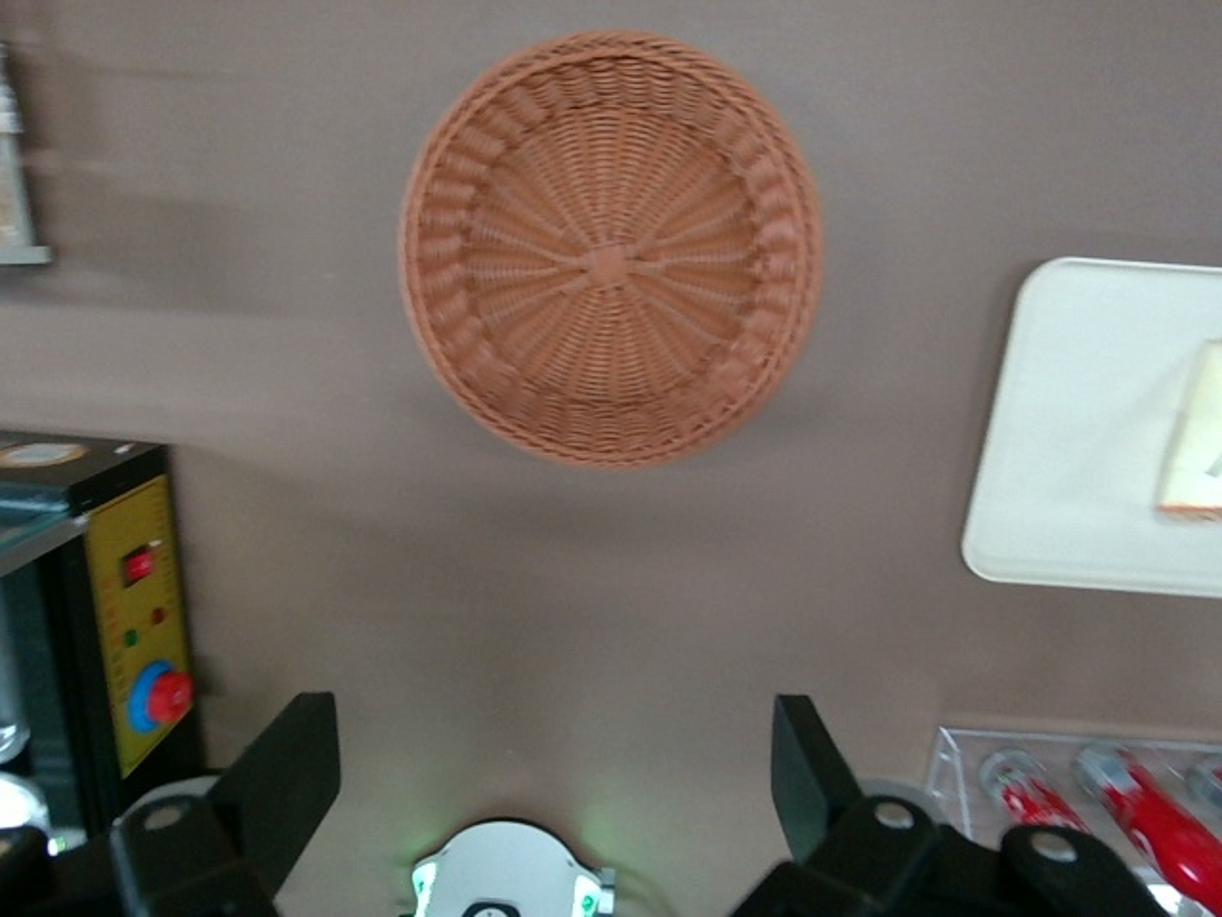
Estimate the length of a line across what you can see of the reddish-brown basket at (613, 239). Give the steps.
Actual span ~ 28.9 cm
Opposite edges: (401, 250), (820, 250)
Apparent span = 820 - 401 = 419 px
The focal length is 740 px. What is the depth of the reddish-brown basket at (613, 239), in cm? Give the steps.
Distance from the camera = focal length * actual span / apparent span = 740 * 28.9 / 419 = 51.0 cm
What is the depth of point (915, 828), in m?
0.101
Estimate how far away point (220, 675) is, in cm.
69.0
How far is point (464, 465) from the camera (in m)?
0.621
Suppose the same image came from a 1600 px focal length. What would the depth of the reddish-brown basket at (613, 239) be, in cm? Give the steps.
Distance from the camera = focal length * actual span / apparent span = 1600 * 28.9 / 419 = 110.4 cm
